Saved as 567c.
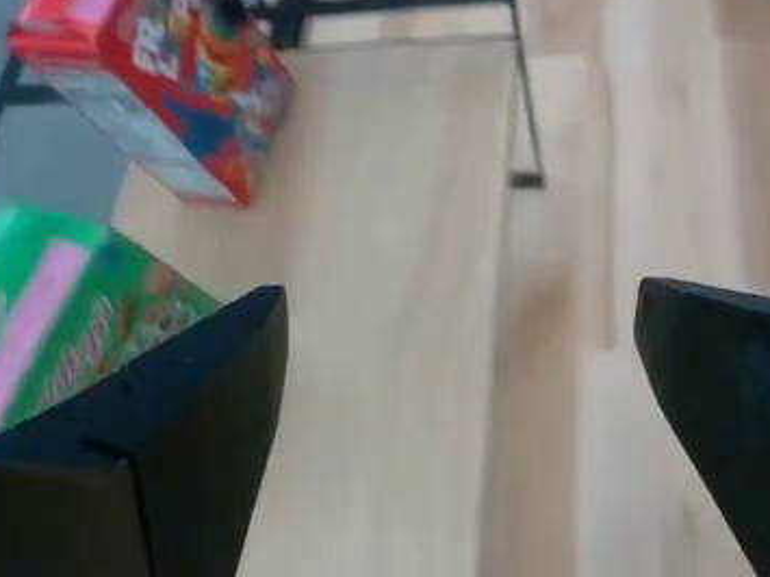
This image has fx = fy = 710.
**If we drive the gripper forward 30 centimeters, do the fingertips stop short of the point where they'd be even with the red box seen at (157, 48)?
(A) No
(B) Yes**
(A) No

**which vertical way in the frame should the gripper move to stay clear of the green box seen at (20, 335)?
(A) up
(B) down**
(A) up

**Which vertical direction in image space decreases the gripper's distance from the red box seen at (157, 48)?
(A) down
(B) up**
(B) up

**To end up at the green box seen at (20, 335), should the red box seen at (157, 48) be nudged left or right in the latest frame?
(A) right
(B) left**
(B) left

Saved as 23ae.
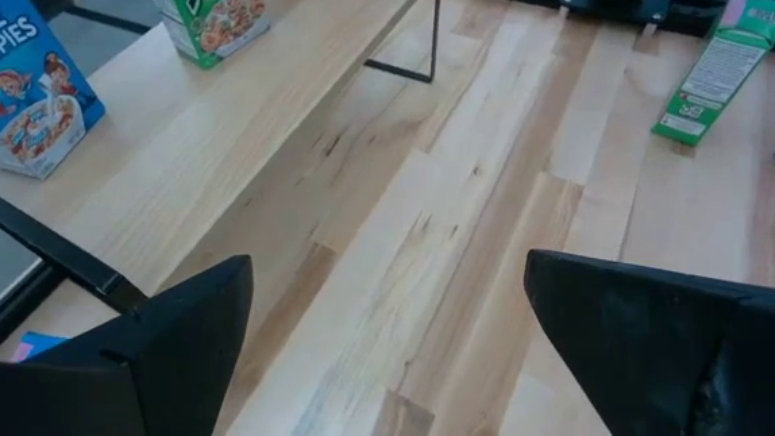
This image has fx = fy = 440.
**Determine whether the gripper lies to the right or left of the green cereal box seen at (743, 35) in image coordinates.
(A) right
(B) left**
(B) left

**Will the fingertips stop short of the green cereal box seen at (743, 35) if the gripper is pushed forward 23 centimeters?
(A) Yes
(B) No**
(A) Yes

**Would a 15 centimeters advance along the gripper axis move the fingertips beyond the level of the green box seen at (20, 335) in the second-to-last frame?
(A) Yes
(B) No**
(A) Yes

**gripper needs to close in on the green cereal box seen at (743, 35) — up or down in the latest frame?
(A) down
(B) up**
(B) up

